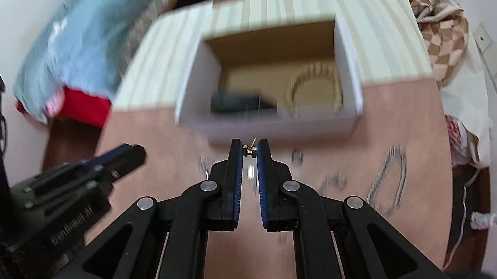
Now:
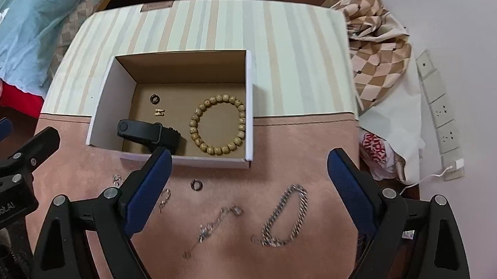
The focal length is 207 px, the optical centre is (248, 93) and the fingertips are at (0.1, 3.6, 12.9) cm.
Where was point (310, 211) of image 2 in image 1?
[411, 173]
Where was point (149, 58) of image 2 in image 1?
[235, 38]
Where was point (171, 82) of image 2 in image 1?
[258, 61]
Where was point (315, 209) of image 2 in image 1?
[415, 170]
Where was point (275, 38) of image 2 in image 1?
[351, 15]
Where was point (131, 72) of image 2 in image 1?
[217, 54]
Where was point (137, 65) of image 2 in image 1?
[225, 44]
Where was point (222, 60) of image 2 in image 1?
[309, 33]
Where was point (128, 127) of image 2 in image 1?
[223, 102]
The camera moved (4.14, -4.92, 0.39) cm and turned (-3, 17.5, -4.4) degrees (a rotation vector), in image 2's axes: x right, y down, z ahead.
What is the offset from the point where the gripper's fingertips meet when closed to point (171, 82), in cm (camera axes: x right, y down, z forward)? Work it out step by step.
In image 1: (258, 61)
Lens distortion: small
With the camera's turn undone = (258, 61) rotated by (3, -17.5, 4.4) degrees = (196, 47)
Disparity in y = 47 - 82 = -35 px
Pixels from centre = 47 - 93 = -46 px
Depth = (focal length * move down - pixels from centre * move ahead) / disparity = (207 * (-4.92) - (-46) * 0.39) / (-35) = (-1018.44 - (-17.94)) / (-35) = -1000.5 / (-35) = 28.6 cm
Right of the camera: about -11.2 cm
Down from the camera: about -1.6 cm
Offset = (right, down, depth) - fingertips = (-11.2, -1.6, 28.6) - (0.1, 3.6, 12.9) = (-11.3, -5.2, 15.7) cm
Between the fingers? no
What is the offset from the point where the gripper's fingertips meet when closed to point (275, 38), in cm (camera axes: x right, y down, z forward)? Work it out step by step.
In image 1: (351, 15)
Lens distortion: too large to triangulate
Depth by eye: about 32.6 cm
Right of the camera: about 4.4 cm
Down from the camera: about -8.9 cm
Offset = (right, down, depth) - fingertips = (4.4, -8.9, 32.6) - (0.1, 3.6, 12.9) = (4.3, -12.5, 19.7) cm
Between the fingers? no
